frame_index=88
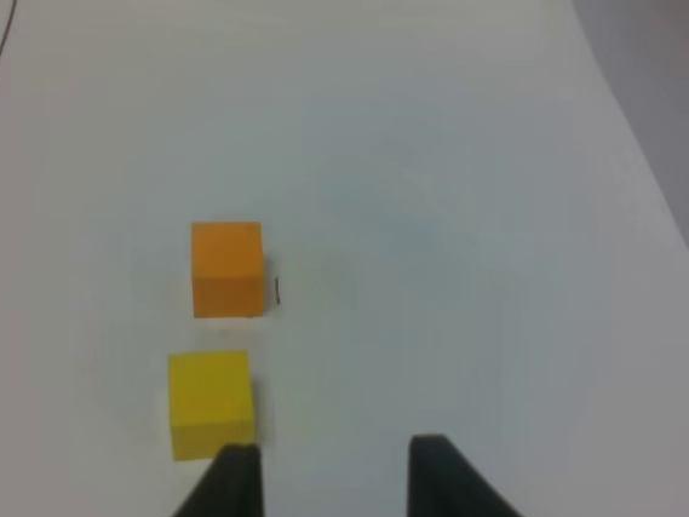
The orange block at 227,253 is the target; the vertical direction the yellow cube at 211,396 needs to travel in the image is up.
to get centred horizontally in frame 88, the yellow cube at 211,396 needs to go right.
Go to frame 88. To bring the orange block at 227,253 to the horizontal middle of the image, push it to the right.
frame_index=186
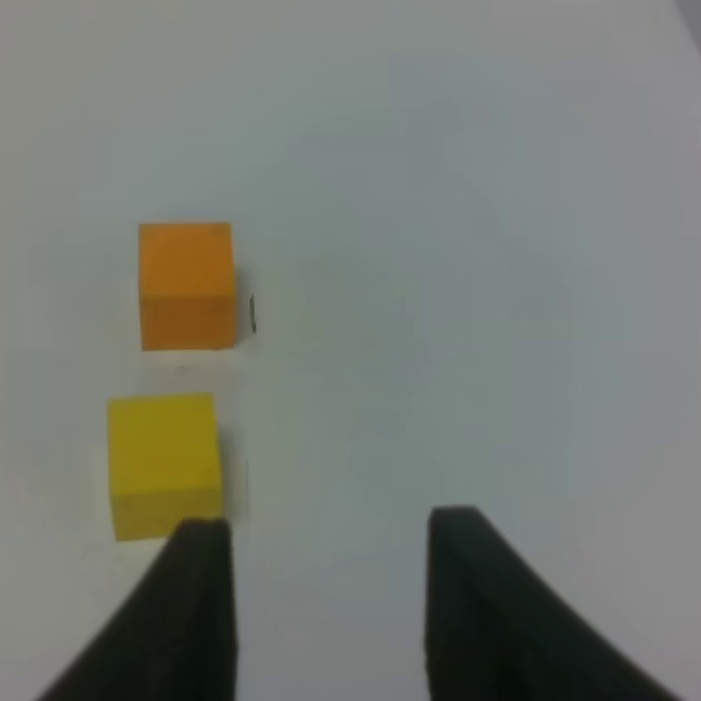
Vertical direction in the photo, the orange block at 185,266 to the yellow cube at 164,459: down.
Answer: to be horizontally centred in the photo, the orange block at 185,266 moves right.
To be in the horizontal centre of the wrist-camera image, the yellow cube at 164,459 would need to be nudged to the right.
